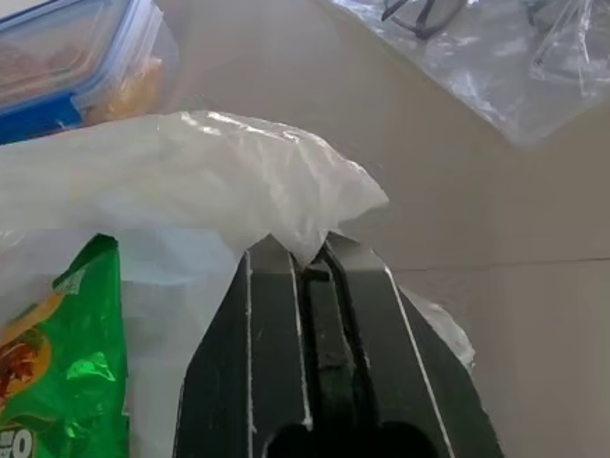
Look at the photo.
how far away is the green chip packet at x=38, y=430 from the camera in this shot
Give it in mm.
around 146 millimeters
how far away is the surface at x=496, y=108 from the camera in this shot
Give it in mm.
around 279 millimeters
how far away is the surface at x=9, y=394 from the camera in this shot
Give it in mm.
around 151 millimeters
how far away is the surface at x=205, y=222 from the camera in this shot
Give it in mm.
around 109 millimeters
how far away is the surface at x=99, y=30 from the camera in this shot
Give it in mm.
around 373 millimeters
how far away is the surface at x=337, y=16 from the camera in this shot
Give it in mm.
around 376 millimeters
Depth to the surface at x=519, y=48, please. Give it in mm.
around 290 millimeters
Work out how far the surface at x=352, y=4 is from the camera's viewpoint. Give it in mm.
around 374 millimeters
